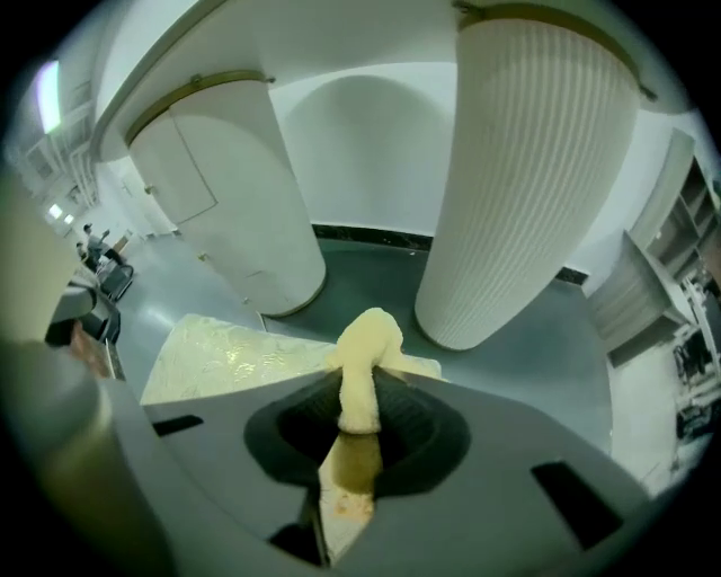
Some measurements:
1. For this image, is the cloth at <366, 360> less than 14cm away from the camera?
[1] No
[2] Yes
[2] Yes
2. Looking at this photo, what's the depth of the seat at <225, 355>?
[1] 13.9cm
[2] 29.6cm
[1] 13.9cm
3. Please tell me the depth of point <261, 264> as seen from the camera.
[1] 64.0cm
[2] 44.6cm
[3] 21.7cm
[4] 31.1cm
[2] 44.6cm
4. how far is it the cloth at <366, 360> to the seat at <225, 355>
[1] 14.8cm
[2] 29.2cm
[1] 14.8cm
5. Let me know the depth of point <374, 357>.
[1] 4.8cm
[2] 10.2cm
[2] 10.2cm
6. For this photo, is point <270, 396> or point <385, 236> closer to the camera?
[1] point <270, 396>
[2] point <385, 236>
[1] point <270, 396>
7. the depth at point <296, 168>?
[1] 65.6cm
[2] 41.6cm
[1] 65.6cm
